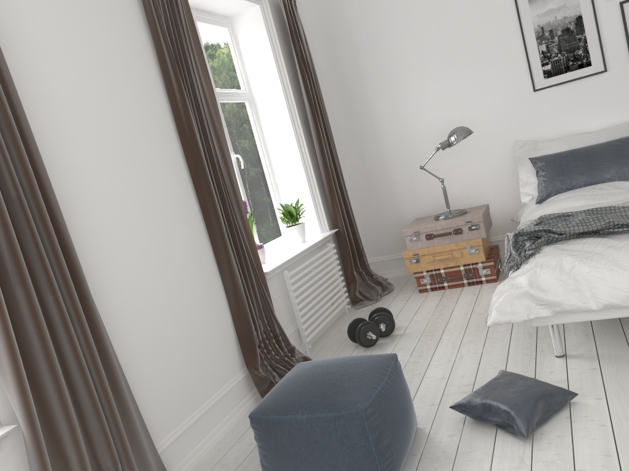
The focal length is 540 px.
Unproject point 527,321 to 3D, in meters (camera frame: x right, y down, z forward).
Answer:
(1.30, 0.53, 3.34)

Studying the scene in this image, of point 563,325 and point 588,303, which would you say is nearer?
point 588,303

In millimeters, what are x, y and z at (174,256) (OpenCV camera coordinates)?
(-732, 108, 2853)

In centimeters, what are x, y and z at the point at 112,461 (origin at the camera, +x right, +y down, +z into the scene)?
(-76, 85, 204)

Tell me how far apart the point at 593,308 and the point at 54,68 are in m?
2.64

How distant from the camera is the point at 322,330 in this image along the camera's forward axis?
4198mm

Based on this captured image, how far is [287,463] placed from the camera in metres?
2.08

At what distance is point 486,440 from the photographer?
222 cm

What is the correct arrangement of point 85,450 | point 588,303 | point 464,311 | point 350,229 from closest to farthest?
point 85,450 → point 588,303 → point 464,311 → point 350,229

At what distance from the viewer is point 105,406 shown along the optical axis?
207cm

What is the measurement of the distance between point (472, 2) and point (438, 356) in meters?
3.04

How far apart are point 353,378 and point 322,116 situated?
302cm

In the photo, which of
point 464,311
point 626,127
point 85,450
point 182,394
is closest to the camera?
point 85,450

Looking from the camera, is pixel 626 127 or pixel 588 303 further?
pixel 626 127

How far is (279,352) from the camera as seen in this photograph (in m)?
3.31

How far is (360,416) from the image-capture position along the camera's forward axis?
6.50 feet

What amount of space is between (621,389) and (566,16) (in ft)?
10.4

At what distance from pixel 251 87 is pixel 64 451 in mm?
3341

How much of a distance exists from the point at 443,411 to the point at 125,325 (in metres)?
1.52

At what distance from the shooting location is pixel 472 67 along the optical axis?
15.3 feet

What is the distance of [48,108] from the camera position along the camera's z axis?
90.7 inches

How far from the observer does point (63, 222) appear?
2.11m

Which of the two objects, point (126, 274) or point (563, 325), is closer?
point (126, 274)
